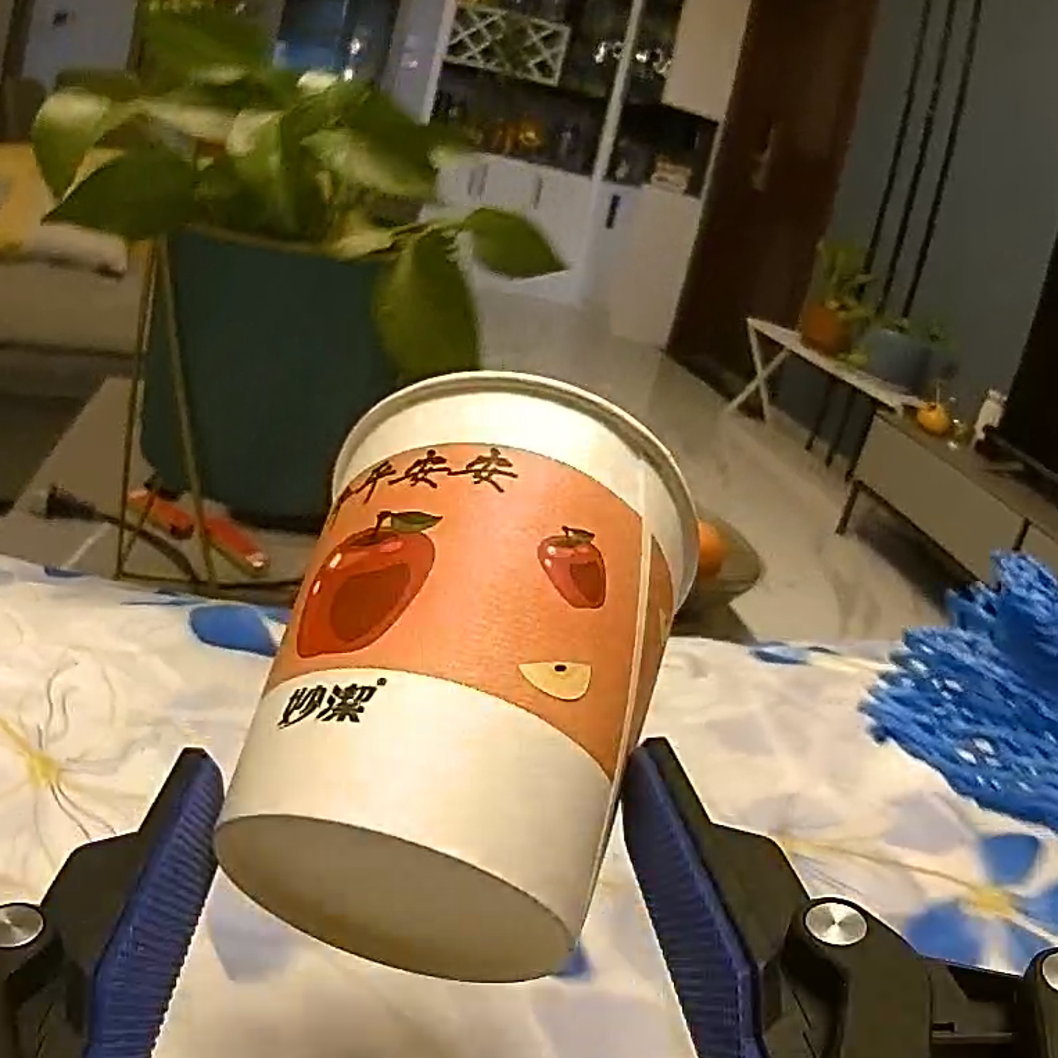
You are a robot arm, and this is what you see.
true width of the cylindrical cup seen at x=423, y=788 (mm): 52
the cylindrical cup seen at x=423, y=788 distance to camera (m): 0.10
